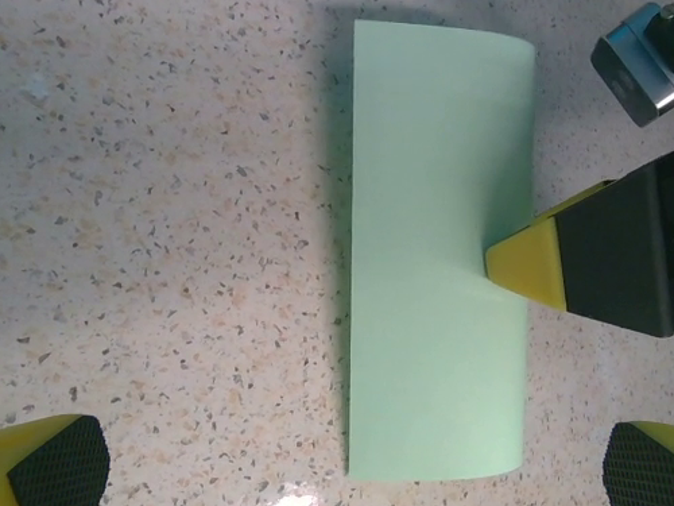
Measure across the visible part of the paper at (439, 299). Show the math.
Physical size: about 19.1 cm
Edges: (436, 479), (444, 28)
Apparent size = sqrt((444 - 436)^2 + (479 - 28)^2) = 451 px
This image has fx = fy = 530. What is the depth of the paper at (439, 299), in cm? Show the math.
Distance from the camera = focal length * physical size / apparent size = 530 * 19.1 / 451 = 22.4 cm
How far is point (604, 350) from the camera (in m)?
0.366
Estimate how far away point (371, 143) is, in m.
0.216
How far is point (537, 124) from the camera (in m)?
0.344
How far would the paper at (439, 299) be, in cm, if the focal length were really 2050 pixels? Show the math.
Distance from the camera = focal length * physical size / apparent size = 2050 * 19.1 / 451 = 86.8 cm
